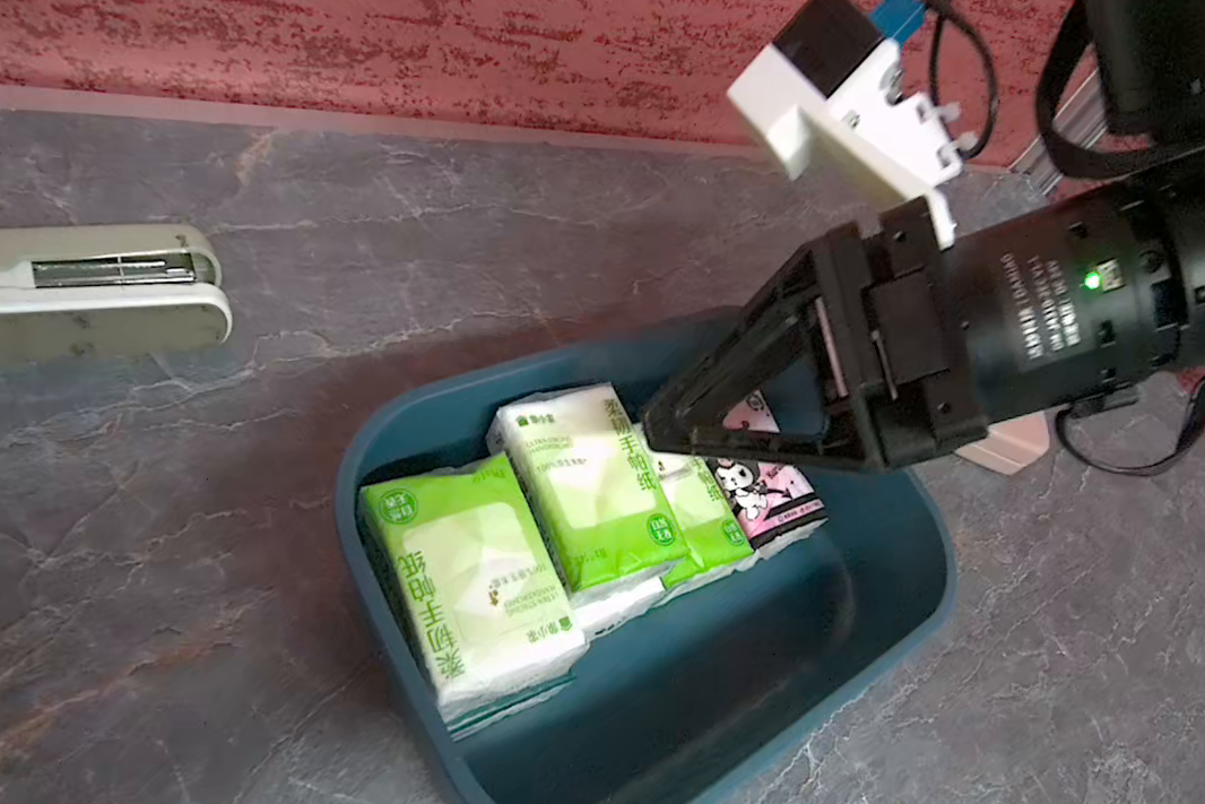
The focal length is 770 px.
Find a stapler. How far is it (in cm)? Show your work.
Location: (55, 295)
Edges: (50, 227), (57, 358)
Apparent size = √((57 - 50)² + (358 - 227)²) = 131 px
Actual size ≈ 4.6 cm
Depth = focal length × actual size / apparent size = 770 × 4.6 / 131 = 27.0 cm
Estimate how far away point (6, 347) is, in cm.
27.6
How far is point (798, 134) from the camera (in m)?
0.253
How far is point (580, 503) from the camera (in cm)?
28.0
